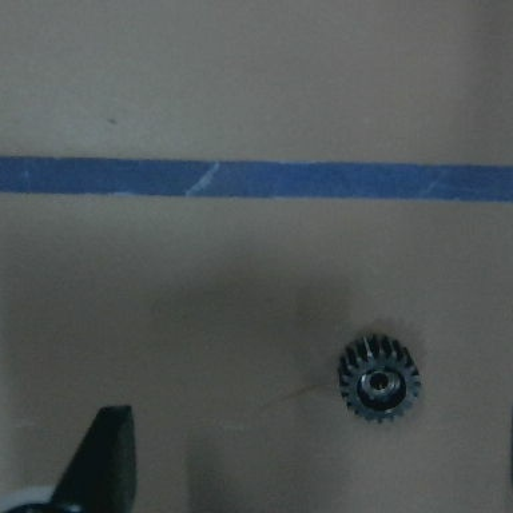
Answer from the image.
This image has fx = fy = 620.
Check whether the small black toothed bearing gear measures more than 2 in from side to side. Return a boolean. False
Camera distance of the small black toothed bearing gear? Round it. 7 in
